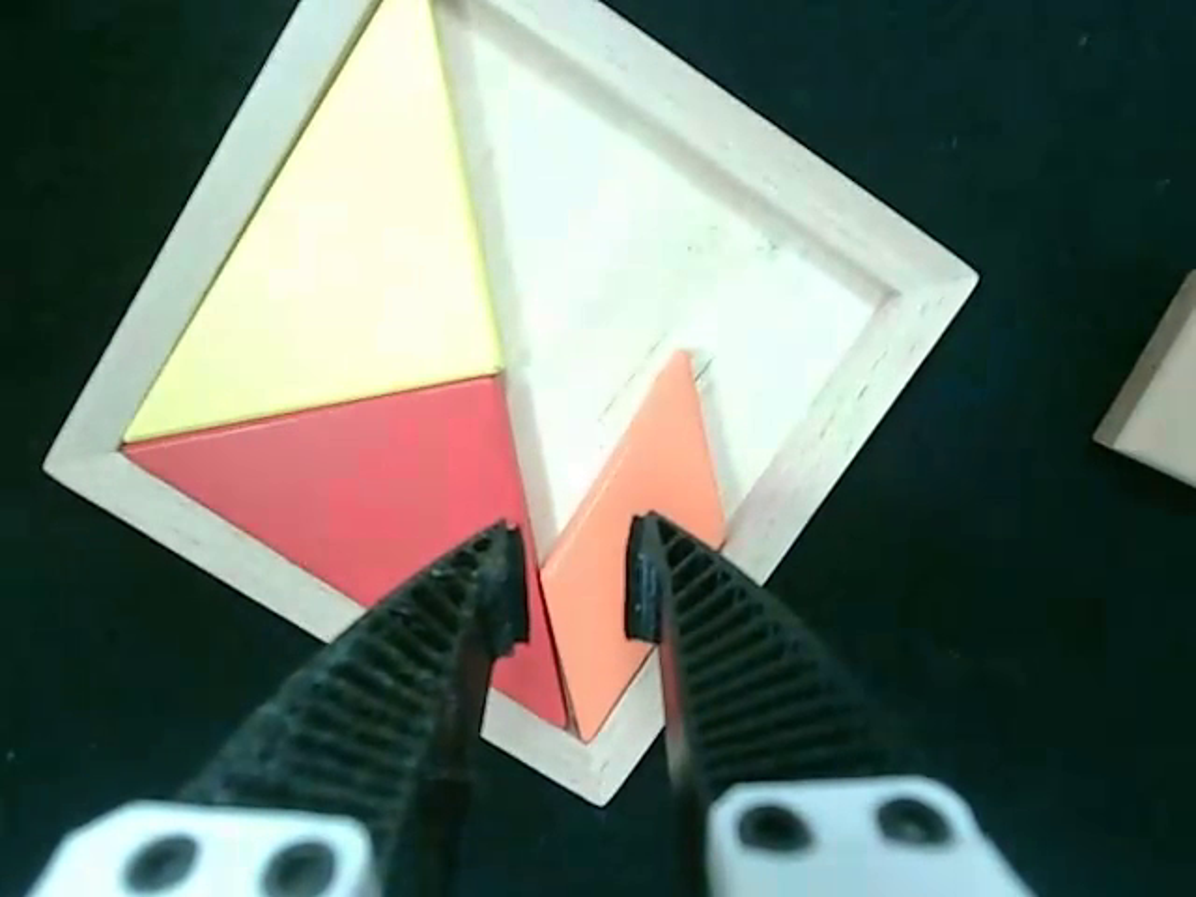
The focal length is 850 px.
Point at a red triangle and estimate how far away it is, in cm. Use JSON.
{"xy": [357, 486], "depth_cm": 16.1}
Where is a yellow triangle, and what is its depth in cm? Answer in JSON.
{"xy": [357, 262], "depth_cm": 15.5}
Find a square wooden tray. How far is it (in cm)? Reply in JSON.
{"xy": [767, 197], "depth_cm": 15.8}
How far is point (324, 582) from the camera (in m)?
0.164
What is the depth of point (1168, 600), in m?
0.173
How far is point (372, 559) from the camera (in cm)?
16.3
